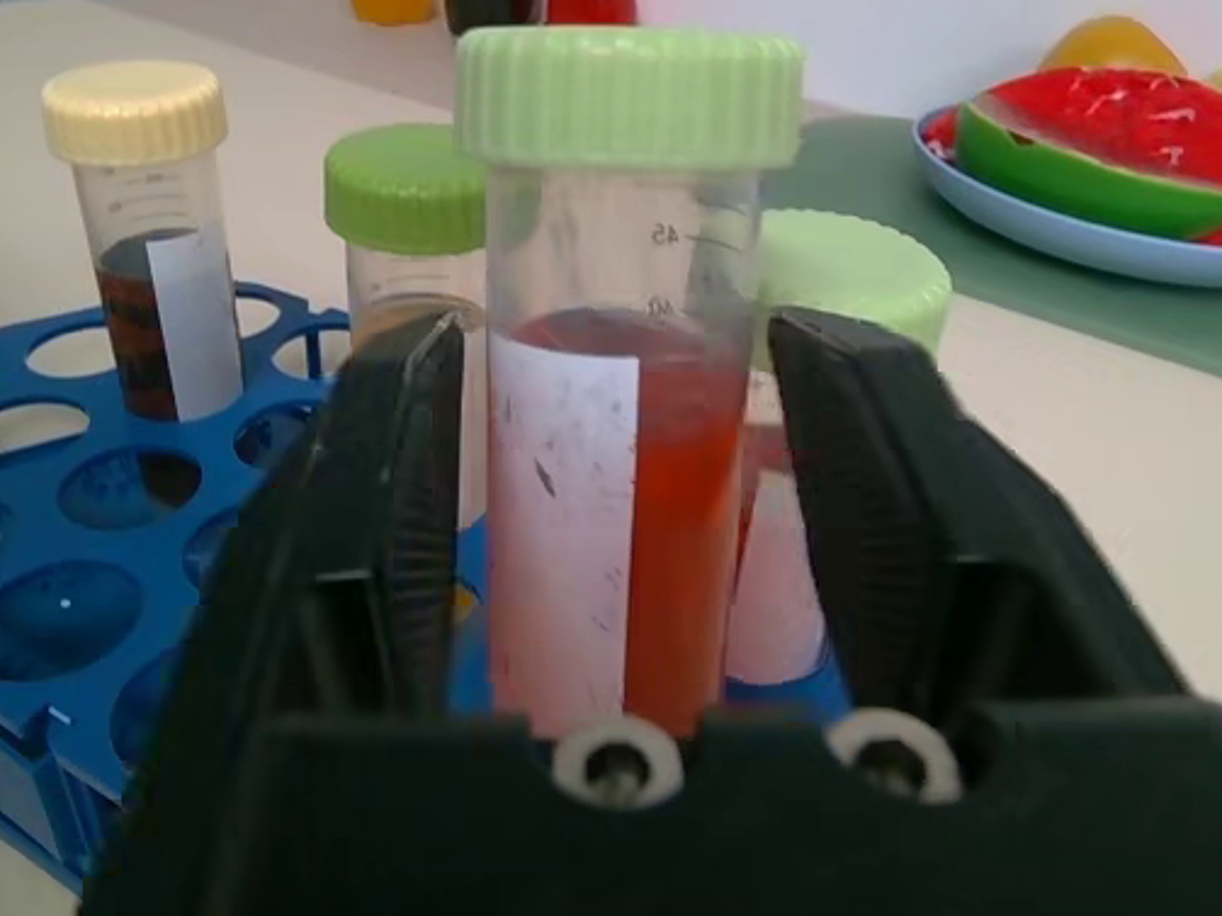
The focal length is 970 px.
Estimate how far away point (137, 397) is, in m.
0.220
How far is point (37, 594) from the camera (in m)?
0.178
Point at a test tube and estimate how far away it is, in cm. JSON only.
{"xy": [137, 125], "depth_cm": 18.7}
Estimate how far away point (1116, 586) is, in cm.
6.7
